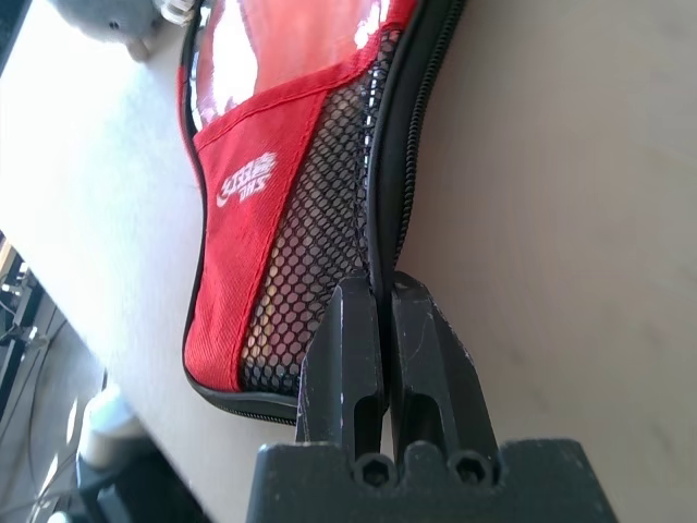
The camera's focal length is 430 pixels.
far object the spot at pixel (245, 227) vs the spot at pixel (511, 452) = the spot at pixel (245, 227)
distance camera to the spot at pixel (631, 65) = 12.9 centimeters
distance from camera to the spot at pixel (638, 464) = 10.3 centimeters
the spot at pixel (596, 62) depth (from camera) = 13.5 centimeters
